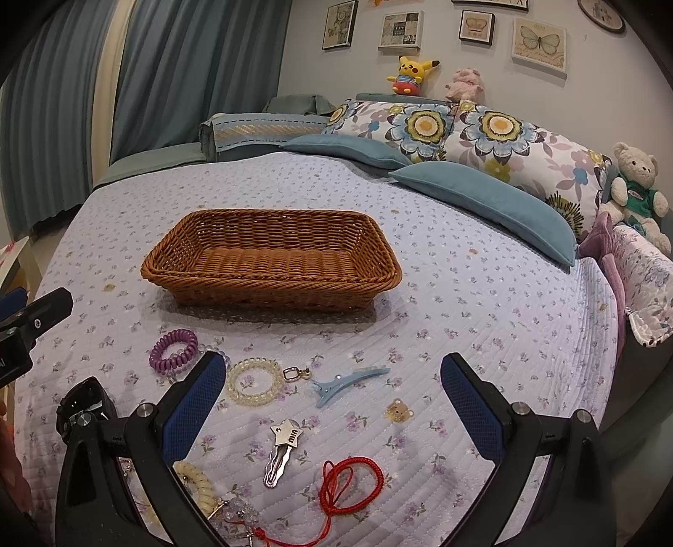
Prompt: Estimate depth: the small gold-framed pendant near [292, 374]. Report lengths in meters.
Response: Depth: 0.219 meters.

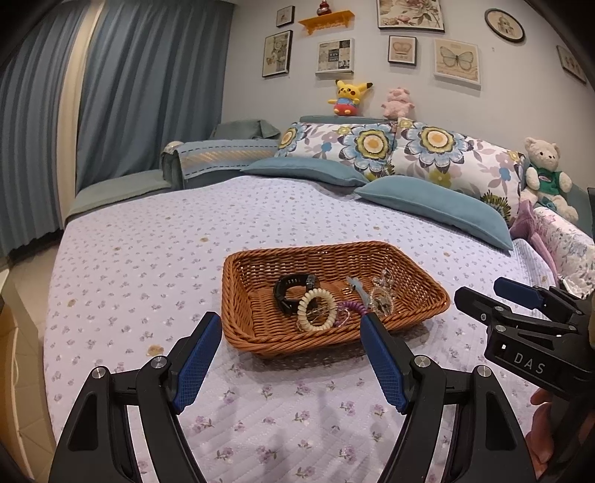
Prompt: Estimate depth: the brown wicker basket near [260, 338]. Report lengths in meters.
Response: Depth: 0.200 meters.

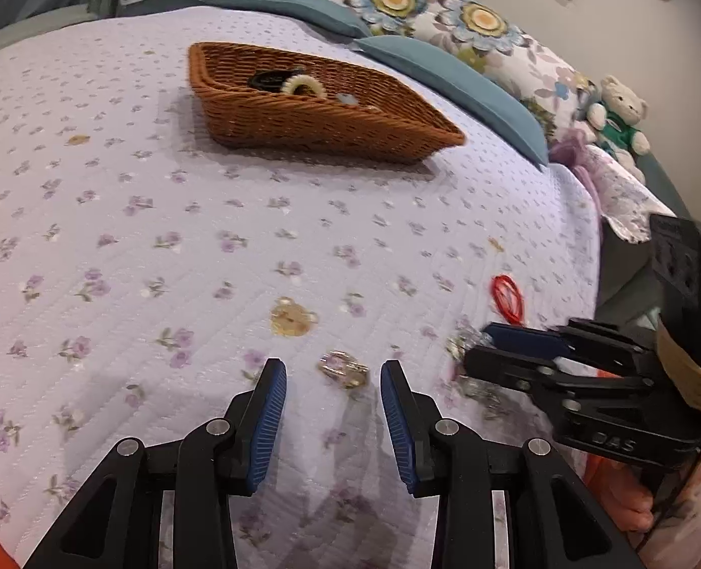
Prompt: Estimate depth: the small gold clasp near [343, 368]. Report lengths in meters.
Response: Depth: 0.141 meters.

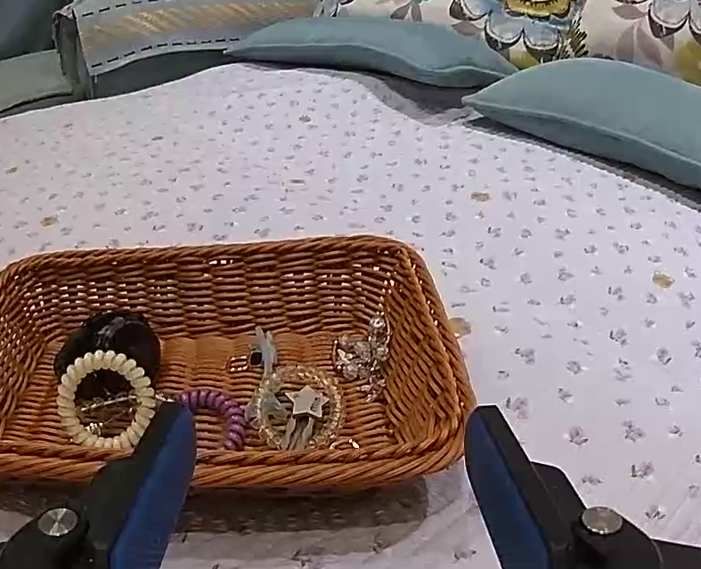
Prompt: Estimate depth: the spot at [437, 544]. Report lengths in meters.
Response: Depth: 0.235 meters.

